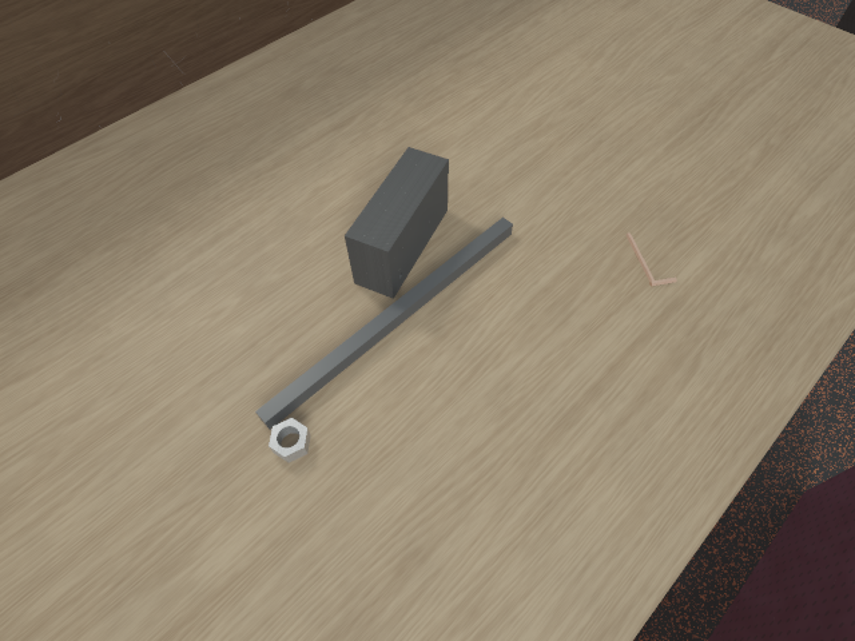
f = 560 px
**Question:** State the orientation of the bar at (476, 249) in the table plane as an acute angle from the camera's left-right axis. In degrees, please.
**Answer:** 44

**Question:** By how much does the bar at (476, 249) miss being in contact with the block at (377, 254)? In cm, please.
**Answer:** 1

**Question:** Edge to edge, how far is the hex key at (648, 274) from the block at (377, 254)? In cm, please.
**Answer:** 17

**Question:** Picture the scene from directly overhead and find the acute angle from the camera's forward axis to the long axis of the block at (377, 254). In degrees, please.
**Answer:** 26

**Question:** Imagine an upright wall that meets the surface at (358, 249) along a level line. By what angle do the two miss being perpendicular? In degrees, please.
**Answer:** 89

